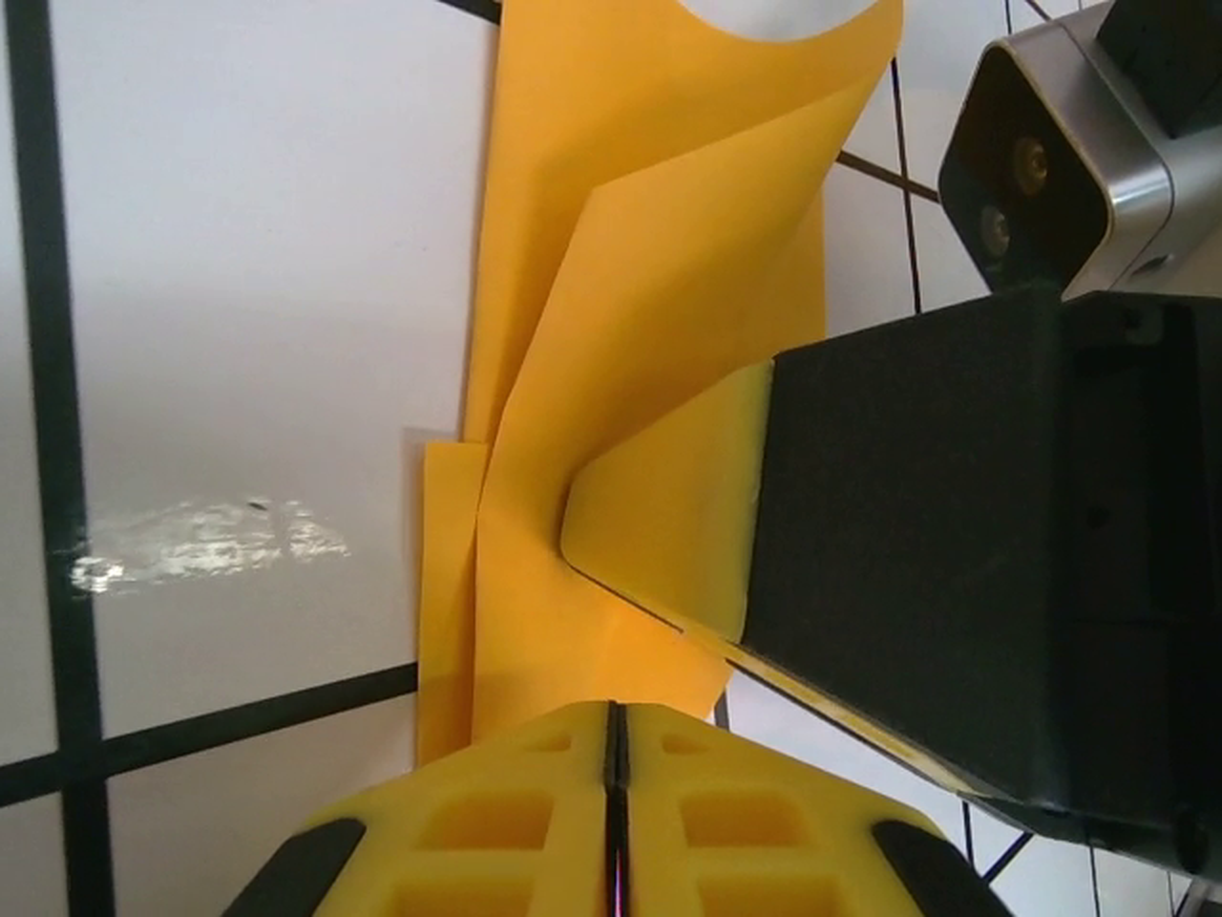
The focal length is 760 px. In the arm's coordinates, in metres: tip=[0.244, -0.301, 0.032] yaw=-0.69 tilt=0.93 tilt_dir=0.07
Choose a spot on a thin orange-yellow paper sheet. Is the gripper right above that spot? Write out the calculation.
Thin orange-yellow paper sheet: pixel (631, 115)
Spot straight below the gripper: (508, 711)
Offset right in the picture ≈ 0.025 m
Offset up in the picture ≈ 0.103 m
Picture right, in the arm's axes = (cos(yaw), sin(yaw)) = (cos(-0.69), sin(-0.69)) = (0.771, -0.637)
Picture up, in the arm's axes = (-sin(yaw), cos(yaw)) = (0.637, 0.771)
Move = offset right * picture right + offset up * picture up = 0.025 * (0.771, -0.637) + 0.103 * (0.637, 0.771) = (0.085, 0.063) m
Goal = tip + move = (0.244, -0.301) + (0.085, 0.063) = (0.329, -0.238) m
Length of the move = sqrt(0.085^2 + 0.063^2) = 0.106 m
Lined up (within 0.02 m)? 0.106 >= 0.02, so no
